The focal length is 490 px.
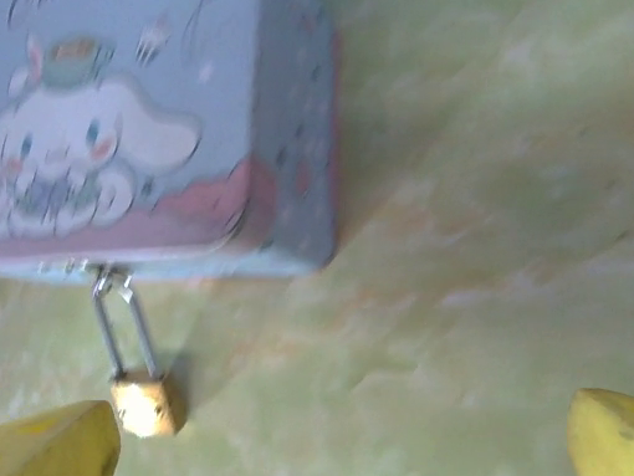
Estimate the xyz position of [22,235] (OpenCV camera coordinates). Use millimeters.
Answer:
(-107, -1, 178)

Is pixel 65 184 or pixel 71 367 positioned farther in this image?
pixel 71 367

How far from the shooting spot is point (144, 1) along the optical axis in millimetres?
176

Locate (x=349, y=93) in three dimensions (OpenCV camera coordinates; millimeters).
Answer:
(15, -66, 221)

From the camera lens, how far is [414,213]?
19.7 centimetres

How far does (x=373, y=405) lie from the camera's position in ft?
0.619

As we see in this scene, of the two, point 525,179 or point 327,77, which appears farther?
point 327,77

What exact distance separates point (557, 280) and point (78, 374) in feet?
0.757

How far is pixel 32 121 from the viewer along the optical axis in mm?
190

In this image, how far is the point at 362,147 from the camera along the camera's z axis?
0.698 feet

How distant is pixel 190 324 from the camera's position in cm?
23.0

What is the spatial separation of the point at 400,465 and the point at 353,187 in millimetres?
112

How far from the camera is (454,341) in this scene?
18.1 centimetres

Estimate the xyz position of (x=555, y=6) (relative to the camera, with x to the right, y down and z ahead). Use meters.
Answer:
(0.097, -0.094, 0.191)

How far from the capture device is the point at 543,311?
171 millimetres

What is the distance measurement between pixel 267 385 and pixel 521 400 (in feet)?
0.332

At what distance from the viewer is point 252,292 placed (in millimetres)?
221

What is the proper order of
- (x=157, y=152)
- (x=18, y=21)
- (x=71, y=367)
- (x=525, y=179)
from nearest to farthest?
1. (x=157, y=152)
2. (x=525, y=179)
3. (x=18, y=21)
4. (x=71, y=367)

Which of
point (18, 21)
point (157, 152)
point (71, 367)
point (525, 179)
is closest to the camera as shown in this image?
point (157, 152)

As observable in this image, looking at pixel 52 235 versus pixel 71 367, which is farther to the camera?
pixel 71 367

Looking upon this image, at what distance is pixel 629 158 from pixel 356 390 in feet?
0.439

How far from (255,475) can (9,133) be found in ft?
0.561

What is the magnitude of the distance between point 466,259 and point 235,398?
0.115 meters
